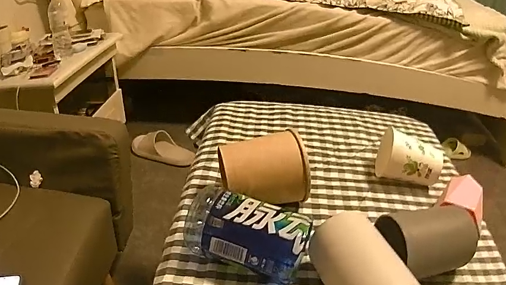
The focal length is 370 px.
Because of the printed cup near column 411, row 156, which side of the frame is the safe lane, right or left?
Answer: Left
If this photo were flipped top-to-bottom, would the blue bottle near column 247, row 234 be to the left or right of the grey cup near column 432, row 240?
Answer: Left
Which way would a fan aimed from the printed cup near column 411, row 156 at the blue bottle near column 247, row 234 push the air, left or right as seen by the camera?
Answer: Left
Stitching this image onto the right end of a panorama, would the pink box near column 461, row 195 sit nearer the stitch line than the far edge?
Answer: No
